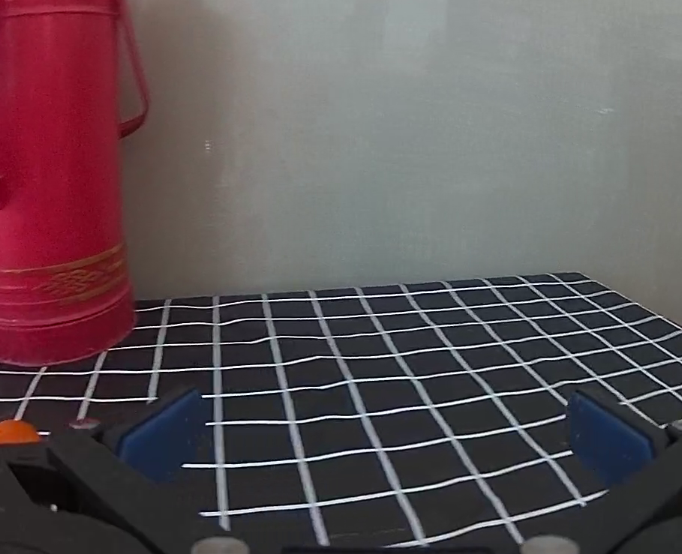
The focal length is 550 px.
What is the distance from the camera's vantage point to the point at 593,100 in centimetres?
58.0

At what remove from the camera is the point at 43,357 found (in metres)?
0.38

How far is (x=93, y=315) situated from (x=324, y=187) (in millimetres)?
254

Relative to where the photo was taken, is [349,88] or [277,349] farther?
[349,88]

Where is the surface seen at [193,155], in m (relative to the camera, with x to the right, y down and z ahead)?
(-0.140, -0.113, 0.508)

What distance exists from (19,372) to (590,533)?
0.42 meters

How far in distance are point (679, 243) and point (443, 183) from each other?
0.38m

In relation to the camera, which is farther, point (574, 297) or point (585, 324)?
point (574, 297)

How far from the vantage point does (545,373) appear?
40.0 cm

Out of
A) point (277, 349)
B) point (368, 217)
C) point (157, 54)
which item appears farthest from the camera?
point (368, 217)

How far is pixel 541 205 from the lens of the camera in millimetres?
605

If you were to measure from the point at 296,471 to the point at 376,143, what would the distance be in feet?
1.15

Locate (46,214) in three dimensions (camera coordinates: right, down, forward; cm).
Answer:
(-21.4, -4.3, 36.3)

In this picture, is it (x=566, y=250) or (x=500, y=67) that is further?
(x=566, y=250)

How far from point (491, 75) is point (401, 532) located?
46.7 centimetres

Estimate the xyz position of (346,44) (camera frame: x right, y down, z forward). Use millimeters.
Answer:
(2, -224, 507)

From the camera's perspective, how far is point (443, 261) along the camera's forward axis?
596mm

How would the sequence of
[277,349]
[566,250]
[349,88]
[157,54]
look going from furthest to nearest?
[566,250] > [349,88] > [157,54] > [277,349]

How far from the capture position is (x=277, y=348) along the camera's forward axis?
1.437 feet

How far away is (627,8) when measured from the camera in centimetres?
55.3

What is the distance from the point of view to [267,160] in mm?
525

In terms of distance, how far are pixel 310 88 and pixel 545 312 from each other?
31.2 centimetres

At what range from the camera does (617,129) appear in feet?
1.97
